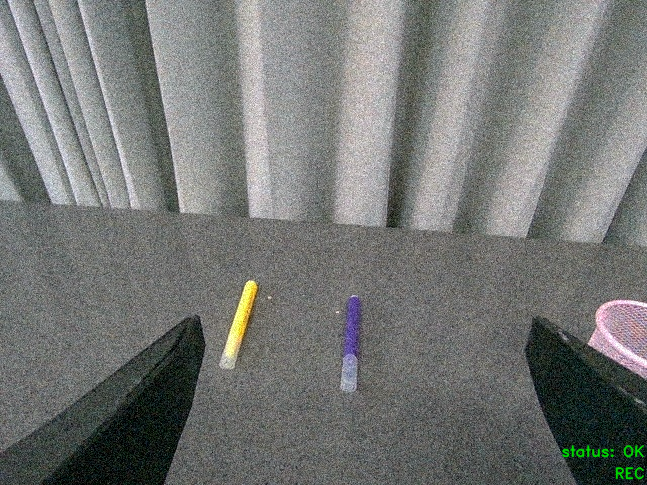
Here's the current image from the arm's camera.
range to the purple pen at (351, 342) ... 432 millimetres
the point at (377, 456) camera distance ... 333 millimetres
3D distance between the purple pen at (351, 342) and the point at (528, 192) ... 390 millimetres
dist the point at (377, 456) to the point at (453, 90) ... 465 millimetres
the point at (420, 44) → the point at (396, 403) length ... 466 millimetres
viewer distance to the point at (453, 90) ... 550 millimetres
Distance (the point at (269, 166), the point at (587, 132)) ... 483 millimetres
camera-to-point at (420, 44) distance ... 554 millimetres
